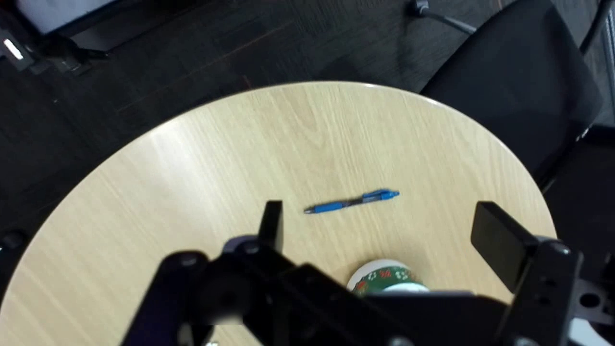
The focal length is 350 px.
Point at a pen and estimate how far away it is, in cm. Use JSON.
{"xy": [351, 202], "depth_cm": 49.9}
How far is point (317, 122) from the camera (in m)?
0.467
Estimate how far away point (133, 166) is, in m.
0.428
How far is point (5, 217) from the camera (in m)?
1.102
